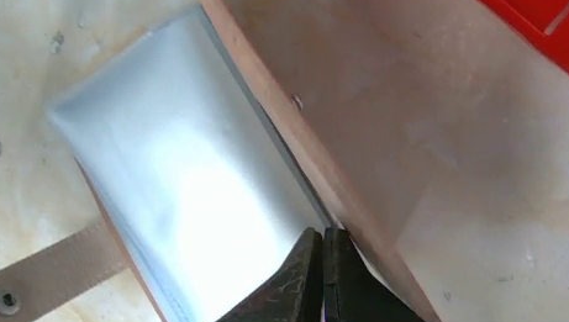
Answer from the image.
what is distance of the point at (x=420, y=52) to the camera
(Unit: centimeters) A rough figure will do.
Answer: 15
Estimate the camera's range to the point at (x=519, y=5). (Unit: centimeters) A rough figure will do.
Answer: 10
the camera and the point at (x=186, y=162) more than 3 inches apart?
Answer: Yes.
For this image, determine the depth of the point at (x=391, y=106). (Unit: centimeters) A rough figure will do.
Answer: 15
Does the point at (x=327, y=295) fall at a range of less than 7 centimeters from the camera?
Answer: No.
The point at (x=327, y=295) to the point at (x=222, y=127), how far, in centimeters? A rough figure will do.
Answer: 8
